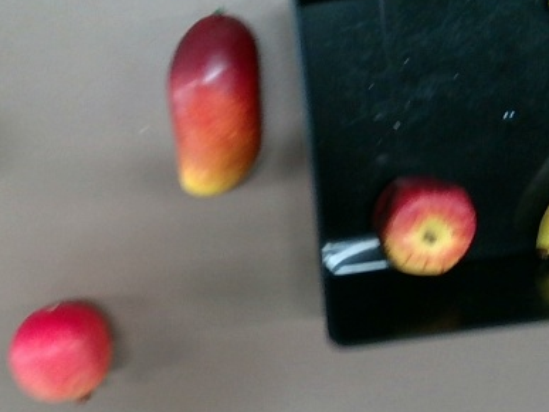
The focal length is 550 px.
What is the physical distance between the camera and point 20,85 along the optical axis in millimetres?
404

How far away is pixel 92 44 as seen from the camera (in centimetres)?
39.9

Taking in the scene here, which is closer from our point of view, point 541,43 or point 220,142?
point 220,142

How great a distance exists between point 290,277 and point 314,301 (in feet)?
0.102

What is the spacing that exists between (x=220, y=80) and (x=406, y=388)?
1.060 feet

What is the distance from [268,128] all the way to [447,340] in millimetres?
244

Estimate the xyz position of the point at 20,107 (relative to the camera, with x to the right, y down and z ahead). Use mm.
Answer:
(-190, -73, 408)

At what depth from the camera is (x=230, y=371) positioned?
19.01 inches

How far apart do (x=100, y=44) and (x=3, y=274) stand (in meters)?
0.206

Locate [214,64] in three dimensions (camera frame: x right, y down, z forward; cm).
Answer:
(-3.8, -8.8, 35.6)

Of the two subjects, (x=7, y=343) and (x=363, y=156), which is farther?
(x=7, y=343)

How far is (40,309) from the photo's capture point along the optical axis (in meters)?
0.456

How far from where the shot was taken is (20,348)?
1.323 feet

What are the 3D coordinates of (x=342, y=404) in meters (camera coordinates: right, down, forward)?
(0.063, 0.184, 0.499)

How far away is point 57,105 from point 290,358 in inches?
11.15

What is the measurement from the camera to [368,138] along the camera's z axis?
429 millimetres

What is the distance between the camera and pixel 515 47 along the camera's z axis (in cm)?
41.7

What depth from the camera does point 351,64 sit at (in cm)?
41.3

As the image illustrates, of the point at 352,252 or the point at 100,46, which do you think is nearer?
the point at 100,46

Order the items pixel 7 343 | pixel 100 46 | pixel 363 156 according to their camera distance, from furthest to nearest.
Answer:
pixel 7 343, pixel 363 156, pixel 100 46

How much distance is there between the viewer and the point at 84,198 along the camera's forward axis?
1.412 feet

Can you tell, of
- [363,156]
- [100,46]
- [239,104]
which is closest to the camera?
[239,104]

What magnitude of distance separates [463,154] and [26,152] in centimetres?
33.6
